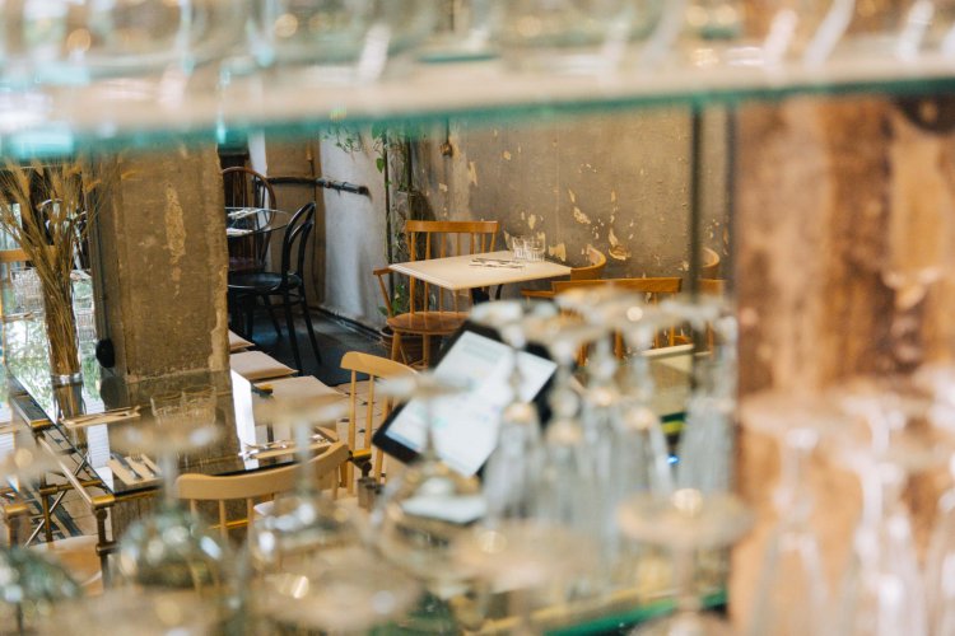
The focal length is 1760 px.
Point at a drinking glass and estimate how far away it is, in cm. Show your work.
Location: (567, 428)
Edges: (551, 305), (574, 529)
Span in the image = sqrt((574 - 551)^2 + (529 - 305)^2) = 225 px
Actual span: about 21.0 cm
Depth = focal length * actual span / span in the image = 1760 * 21.0 / 225 = 164.3 cm
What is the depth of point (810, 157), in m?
1.641
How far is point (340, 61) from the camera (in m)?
1.531
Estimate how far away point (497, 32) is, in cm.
155.5
